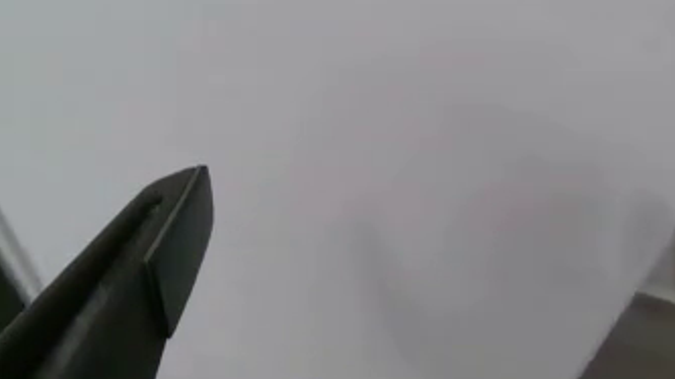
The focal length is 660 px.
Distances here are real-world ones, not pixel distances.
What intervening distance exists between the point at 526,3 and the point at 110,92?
0.480ft

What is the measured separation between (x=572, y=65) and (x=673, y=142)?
40mm

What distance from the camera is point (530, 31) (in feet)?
0.59

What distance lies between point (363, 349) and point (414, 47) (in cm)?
16.2

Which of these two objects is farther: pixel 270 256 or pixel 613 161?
pixel 270 256

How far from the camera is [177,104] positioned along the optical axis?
0.24 m

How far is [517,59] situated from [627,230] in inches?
2.94

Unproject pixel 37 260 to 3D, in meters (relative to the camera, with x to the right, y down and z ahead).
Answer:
(-0.141, 0.034, 0.334)

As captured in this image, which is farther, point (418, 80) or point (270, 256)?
point (270, 256)

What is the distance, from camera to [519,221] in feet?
0.75

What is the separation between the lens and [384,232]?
0.826 ft

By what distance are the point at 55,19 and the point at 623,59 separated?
0.18 m

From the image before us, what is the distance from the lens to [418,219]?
24.2cm

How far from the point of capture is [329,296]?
0.29 m

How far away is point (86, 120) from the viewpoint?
0.26 m

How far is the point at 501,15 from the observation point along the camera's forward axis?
0.595 ft

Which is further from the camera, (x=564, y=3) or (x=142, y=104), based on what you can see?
(x=142, y=104)

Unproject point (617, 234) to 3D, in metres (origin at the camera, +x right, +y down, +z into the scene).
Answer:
(0.096, 0.015, 0.219)

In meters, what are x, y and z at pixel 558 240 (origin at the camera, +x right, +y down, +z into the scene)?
(0.078, 0.018, 0.228)

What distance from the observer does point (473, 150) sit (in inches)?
8.45

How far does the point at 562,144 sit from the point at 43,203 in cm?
21.9
